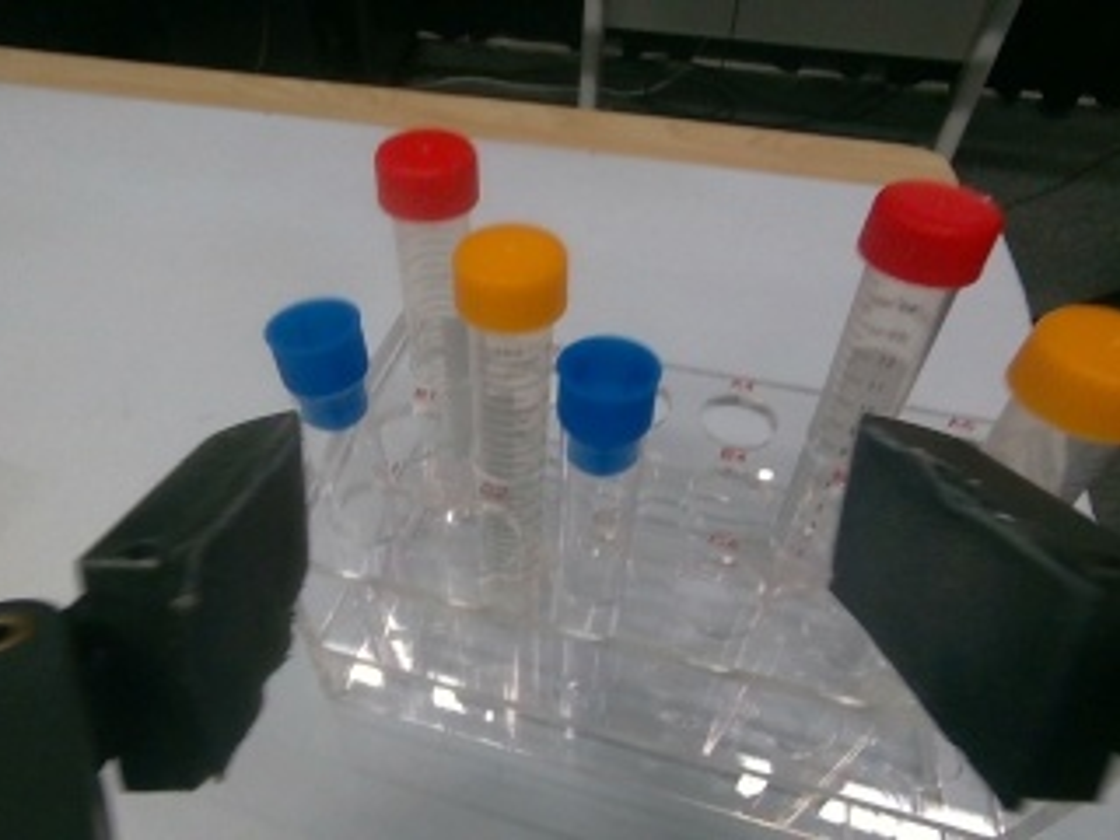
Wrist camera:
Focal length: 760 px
The orange cap at [1100, 369] and the blue cap at [607, 365] sit about 0.07 metres from each other.
Along its longest axis, the blue cap at [607, 365] measures 0.03 metres.
